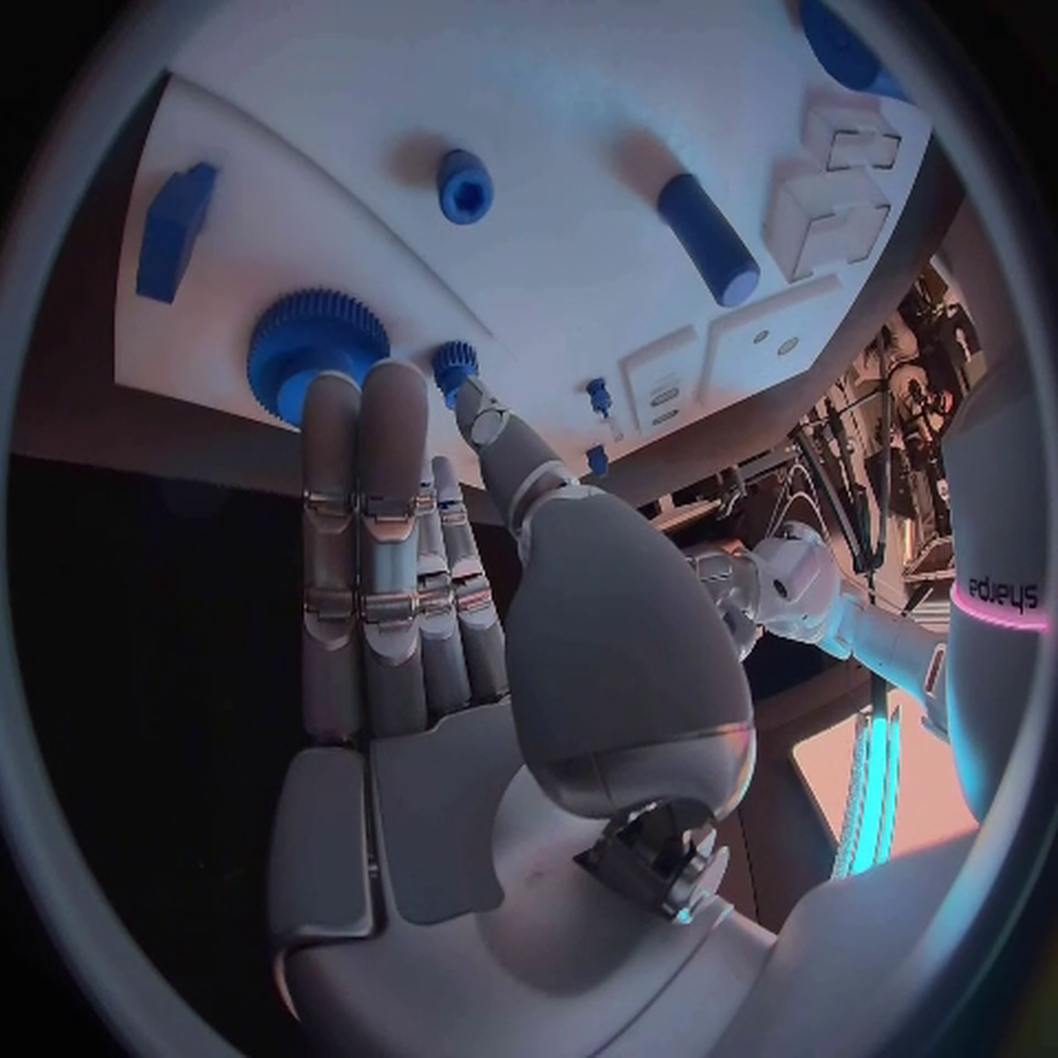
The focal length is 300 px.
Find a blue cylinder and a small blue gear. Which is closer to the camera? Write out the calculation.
Blue cylinder: pixel (721, 258), depth ≈ 5.9 cm
Small blue gear: pixel (452, 362), depth ≈ 12.4 cm
Comparison: 5.9 < 12.4
Answer: blue cylinder
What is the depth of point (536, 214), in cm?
7.6
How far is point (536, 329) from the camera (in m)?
0.126
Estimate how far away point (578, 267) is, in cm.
10.0
